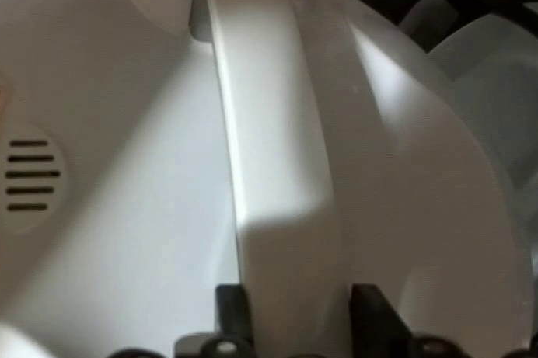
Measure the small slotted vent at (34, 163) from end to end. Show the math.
Physical size ~ 3.7 cm
Edge pixels: (29, 228), (37, 128)
Apparent size = sqrt((37 - 29)**2 + (228 - 128)**2) = 100 px
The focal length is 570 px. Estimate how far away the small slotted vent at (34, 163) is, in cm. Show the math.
Distance = focal length * physical size / apparent size = 570 * 3.7 / 100 = 21.1 cm
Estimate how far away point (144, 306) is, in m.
0.203
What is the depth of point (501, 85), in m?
0.525
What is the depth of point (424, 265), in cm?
20.1
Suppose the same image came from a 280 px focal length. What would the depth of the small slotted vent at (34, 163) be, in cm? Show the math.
Distance = focal length * physical size / apparent size = 280 * 3.7 / 100 = 10.4 cm
